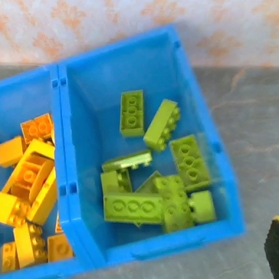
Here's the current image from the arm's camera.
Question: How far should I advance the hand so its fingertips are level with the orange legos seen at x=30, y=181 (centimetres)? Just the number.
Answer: 24.2

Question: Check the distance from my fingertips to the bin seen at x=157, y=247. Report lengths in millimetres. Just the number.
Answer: 226

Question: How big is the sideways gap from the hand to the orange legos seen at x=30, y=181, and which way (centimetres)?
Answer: left: 12.3

